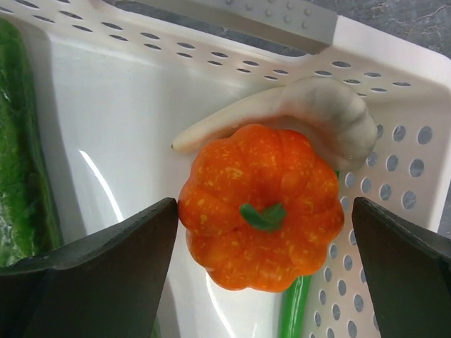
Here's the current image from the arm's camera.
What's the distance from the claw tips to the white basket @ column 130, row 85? The white basket @ column 130, row 85 is 9.2 cm away.
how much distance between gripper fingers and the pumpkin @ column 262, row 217 About 2.0 cm straight-line.
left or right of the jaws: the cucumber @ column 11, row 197 For the cucumber @ column 11, row 197, it's left.
